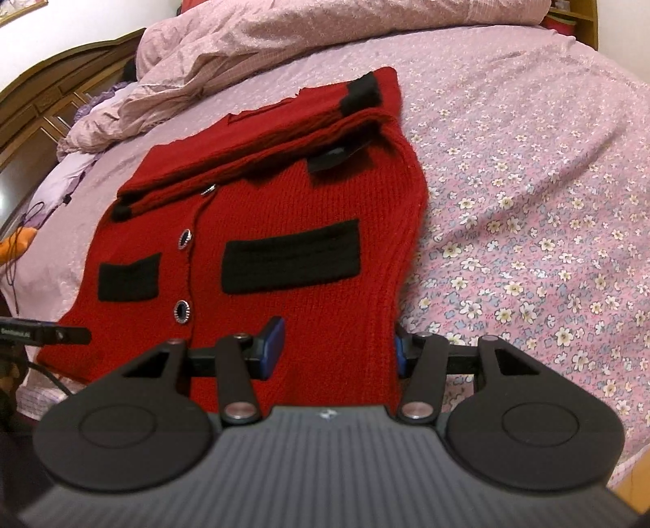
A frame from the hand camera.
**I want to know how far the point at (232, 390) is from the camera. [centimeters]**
6.4 cm from the camera.

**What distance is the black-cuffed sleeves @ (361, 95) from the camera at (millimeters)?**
It's 267 mm away.

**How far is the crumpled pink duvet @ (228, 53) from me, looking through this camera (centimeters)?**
The crumpled pink duvet @ (228, 53) sits about 63.3 cm away.

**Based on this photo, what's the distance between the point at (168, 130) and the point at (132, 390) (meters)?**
It comes to 0.760 m.

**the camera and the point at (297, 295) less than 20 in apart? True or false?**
True.

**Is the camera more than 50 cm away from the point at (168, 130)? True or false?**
True.

